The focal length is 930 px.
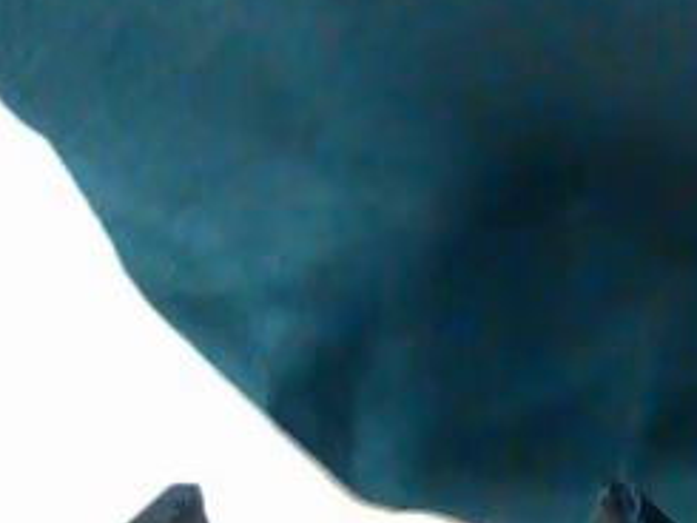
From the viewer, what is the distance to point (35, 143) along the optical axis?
0.135m

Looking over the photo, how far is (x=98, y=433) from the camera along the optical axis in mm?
152

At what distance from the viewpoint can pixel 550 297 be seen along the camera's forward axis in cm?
13.6

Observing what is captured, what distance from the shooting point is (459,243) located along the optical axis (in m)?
0.134

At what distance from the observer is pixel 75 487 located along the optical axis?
0.157 metres

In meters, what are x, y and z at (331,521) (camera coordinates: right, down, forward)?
(-0.002, 0.042, 0.152)

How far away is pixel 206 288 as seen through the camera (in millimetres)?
139

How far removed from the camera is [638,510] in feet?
0.287

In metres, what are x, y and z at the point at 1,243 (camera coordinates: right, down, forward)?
(-0.052, -0.003, 0.141)

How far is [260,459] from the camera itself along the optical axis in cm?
14.9

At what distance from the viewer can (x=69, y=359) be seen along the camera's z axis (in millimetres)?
147

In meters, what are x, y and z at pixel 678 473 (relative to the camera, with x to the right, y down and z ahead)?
(0.050, 0.032, 0.139)
